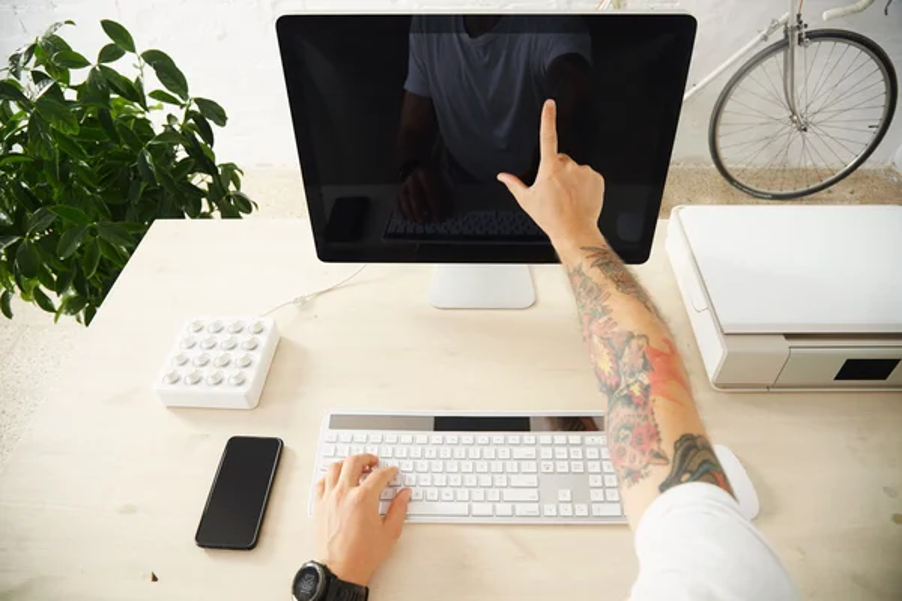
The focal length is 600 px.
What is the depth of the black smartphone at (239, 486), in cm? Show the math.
Opposite edges: (254, 436), (223, 549)
True span parallel to the image plane ≈ 15.4 cm
Span in the image = √((254 - 223)² + (549 - 436)²) = 117 px
Distance = focal length × true span / span in the image = 600 × 15.4 / 117 = 79.0 cm
